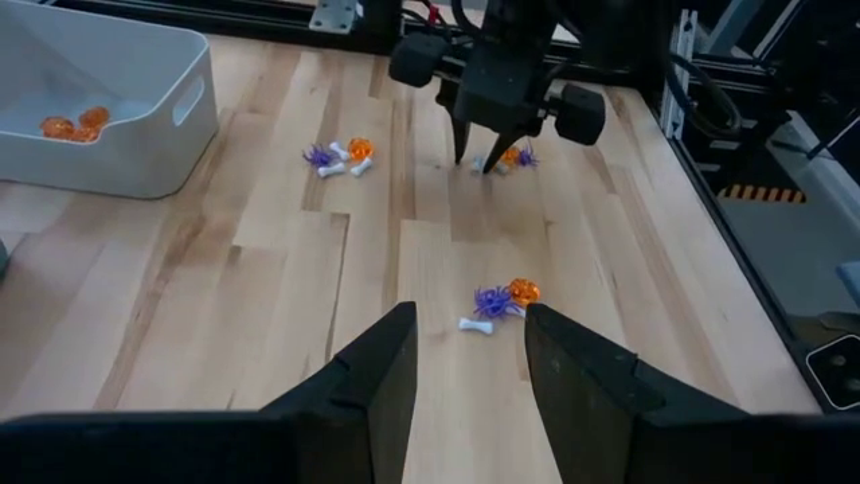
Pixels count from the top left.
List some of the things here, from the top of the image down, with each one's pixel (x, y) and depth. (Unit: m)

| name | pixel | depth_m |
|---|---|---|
| light gray plastic bin | [155, 81] | 0.402 |
| orange pumpkin | [96, 117] | 0.388 |
| orange pumpkin | [61, 128] | 0.372 |
| orange pumpkin | [83, 133] | 0.377 |
| orange pumpkin | [359, 149] | 0.423 |
| purple plastic spider | [319, 156] | 0.413 |
| orange pumpkin | [524, 292] | 0.339 |
| purple plastic spider | [497, 301] | 0.334 |

